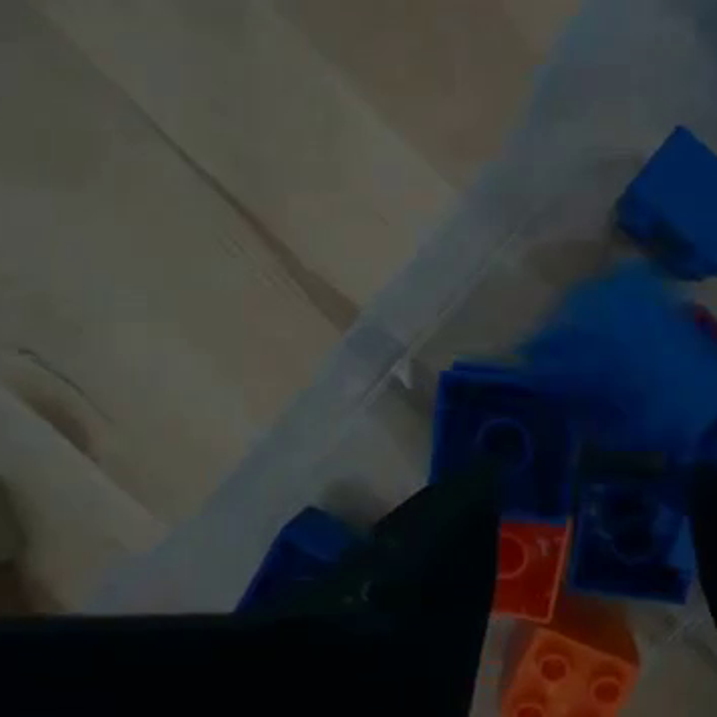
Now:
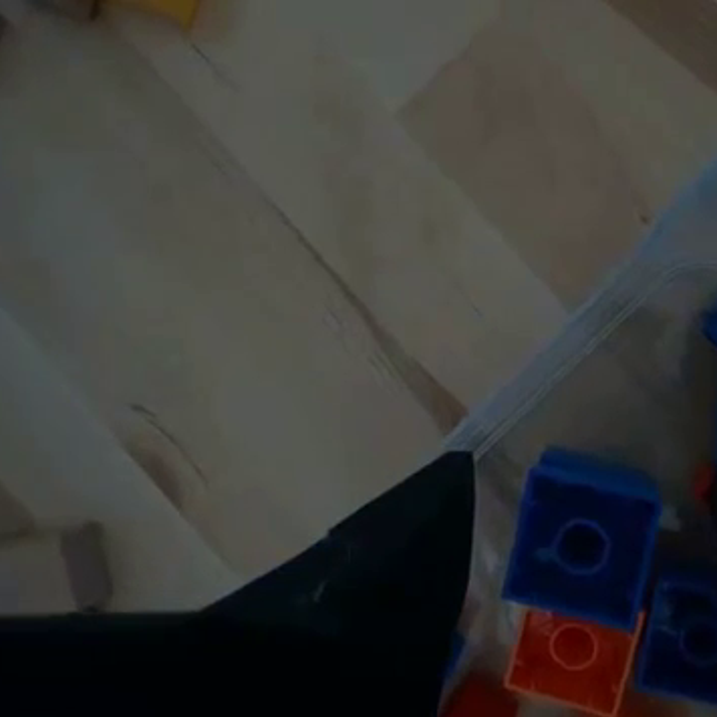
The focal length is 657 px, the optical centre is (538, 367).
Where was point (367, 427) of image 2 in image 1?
[276, 352]
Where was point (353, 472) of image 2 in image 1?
[267, 400]
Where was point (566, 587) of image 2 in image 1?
hidden
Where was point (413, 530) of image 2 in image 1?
on the gripper
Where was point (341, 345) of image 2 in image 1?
[238, 266]
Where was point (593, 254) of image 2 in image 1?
[498, 148]
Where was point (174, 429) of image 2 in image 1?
[68, 371]
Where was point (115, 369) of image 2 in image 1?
out of view
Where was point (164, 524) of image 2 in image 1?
[72, 472]
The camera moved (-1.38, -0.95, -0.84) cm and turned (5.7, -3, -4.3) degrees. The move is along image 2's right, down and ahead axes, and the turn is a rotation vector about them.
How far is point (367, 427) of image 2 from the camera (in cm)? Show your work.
In image 1: (276, 352)
Lens distortion: small
Corrected for the turn = (276, 352) rotated by (-5.7, 3, 4.3) degrees = (314, 399)
Parallax in x = 314 - 367 = -53 px
Pixels from centre = 314 - 538 = -224 px
Depth = (focal length * move right - pixels from centre * move ahead) / parallax = (657 * (-1.38) - (-224) * (-0.84)) / (-53) = (-906.66 - 188.16) / (-53) = -1094.82 / (-53) = 20.7 cm
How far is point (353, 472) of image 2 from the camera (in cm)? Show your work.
In image 1: (267, 400)
Lens distortion: small
Corrected for the turn = (267, 400) rotated by (-5.7, 3, 4.3) degrees = (300, 446)
Parallax in x = 300 - 353 = -53 px
Pixels from centre = 300 - 538 = -238 px
Depth = (focal length * move right - pixels from centre * move ahead) / parallax = (657 * (-1.38) - (-238) * (-0.84)) / (-53) = (-906.66 - 199.92) / (-53) = -1106.58 / (-53) = 20.9 cm
